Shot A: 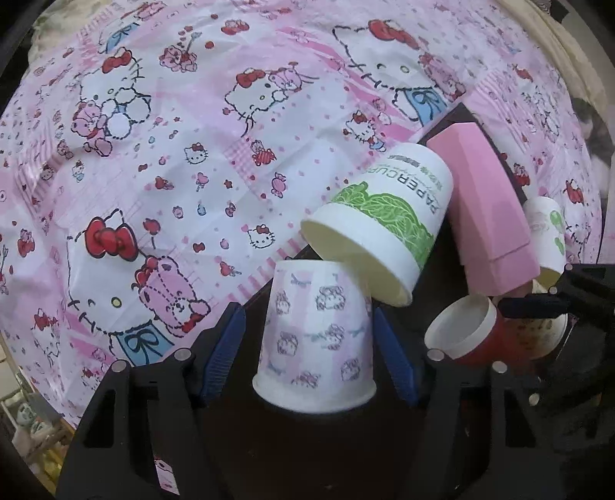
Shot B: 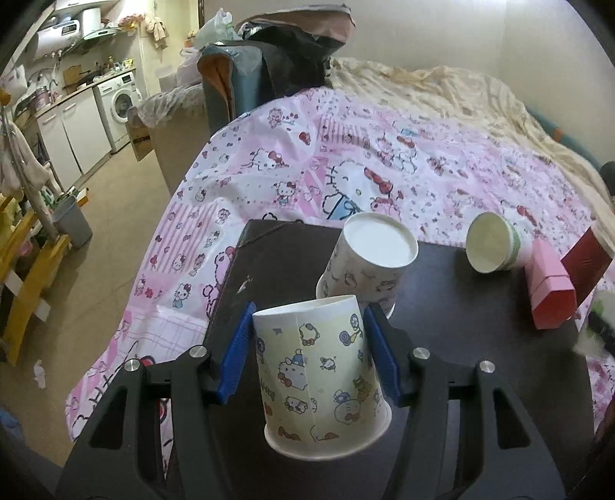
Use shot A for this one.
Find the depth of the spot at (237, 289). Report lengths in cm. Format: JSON {"answer_cm": 15.7}
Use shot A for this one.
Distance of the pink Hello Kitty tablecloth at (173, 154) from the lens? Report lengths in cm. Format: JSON {"answer_cm": 15.1}
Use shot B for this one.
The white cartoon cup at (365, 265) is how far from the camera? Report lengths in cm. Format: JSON {"answer_cm": 13.7}
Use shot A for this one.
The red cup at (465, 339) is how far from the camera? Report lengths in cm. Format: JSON {"answer_cm": 11.8}
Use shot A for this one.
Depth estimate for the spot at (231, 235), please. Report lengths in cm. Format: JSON {"answer_cm": 15.9}
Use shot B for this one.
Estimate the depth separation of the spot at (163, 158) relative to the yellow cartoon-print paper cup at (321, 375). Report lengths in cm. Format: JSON {"answer_cm": 59.9}
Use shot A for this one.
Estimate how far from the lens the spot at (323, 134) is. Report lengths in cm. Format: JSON {"answer_cm": 16.4}
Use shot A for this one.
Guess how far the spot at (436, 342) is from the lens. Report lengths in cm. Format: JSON {"answer_cm": 14.0}
